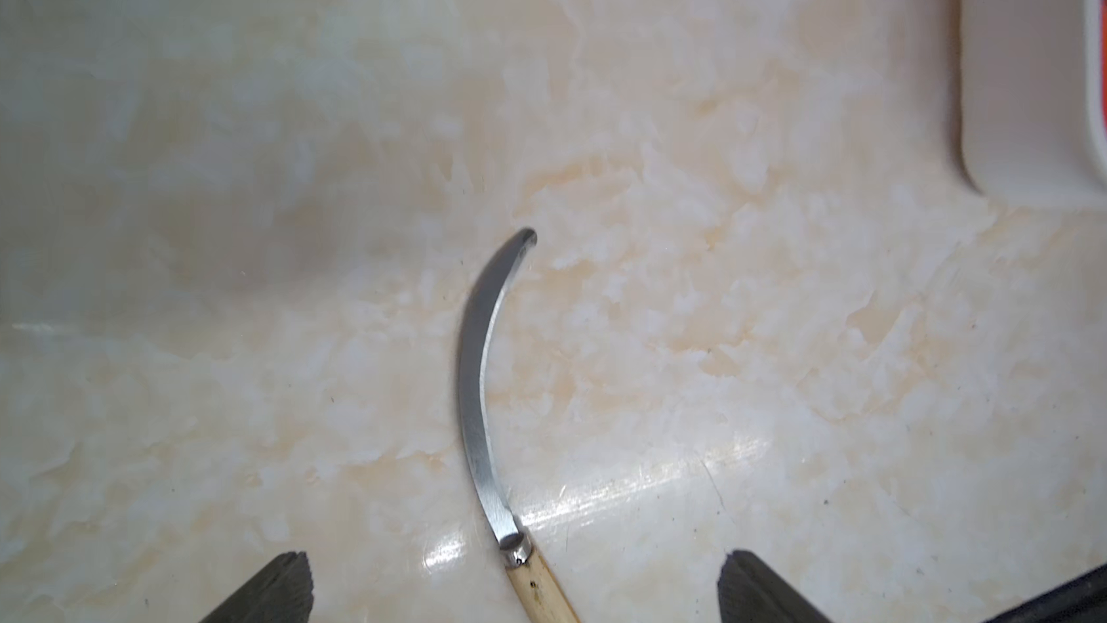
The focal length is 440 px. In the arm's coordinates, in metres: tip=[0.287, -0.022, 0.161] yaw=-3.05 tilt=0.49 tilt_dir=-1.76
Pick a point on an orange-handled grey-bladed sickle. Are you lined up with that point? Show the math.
Orange-handled grey-bladed sickle: pixel (542, 597)
Spot straight below the gripper: (471, 430)
Error right in the picture ~ 0.036 m
Error up in the picture ~ -0.081 m
Picture right, in the arm's axes = (cos(yaw), sin(yaw)) = (cos(-3.05), sin(-3.05)) = (-0.996, -0.091)
Picture up, in the arm's axes = (-sin(yaw), cos(yaw)) = (0.091, -0.996)
Move = error right * picture right + error up * picture up = 0.036 * (-0.996, -0.091) + (-0.081) * (0.091, -0.996) = (-0.043, 0.077) m
Target = tip + move = (0.287, -0.022) + (-0.043, 0.077) = (0.244, 0.055) m
Length of the move = sqrt((-0.043)**2 + 0.077**2) = 0.088 m
Lined up (within 0.02 m)? 0.088 >= 0.02, so no
